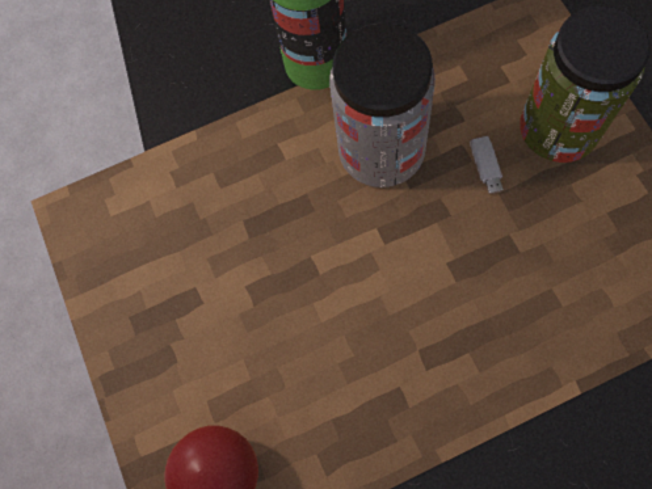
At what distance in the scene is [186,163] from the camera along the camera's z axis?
612 millimetres

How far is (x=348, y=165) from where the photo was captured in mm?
575

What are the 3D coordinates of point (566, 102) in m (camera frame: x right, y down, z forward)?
(0.178, -0.105, 0.497)

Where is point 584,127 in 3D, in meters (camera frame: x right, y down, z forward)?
(0.201, -0.091, 0.519)

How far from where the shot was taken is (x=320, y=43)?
1.837ft

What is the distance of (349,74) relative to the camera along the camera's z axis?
1.546 ft

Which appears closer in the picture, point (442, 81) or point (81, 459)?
point (442, 81)

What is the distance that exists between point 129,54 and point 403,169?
29.7 cm

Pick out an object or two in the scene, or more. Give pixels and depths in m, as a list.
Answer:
- jar (382,102): 0.462 m
- USB stick (487,164): 0.581 m
- ball (211,473): 0.463 m

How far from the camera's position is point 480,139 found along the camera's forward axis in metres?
0.589

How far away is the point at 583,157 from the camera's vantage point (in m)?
0.585

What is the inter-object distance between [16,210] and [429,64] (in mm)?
1417

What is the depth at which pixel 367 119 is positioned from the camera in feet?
1.571

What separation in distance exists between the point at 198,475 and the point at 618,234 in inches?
15.10

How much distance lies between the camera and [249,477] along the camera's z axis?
18.84 inches

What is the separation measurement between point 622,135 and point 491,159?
0.120 m
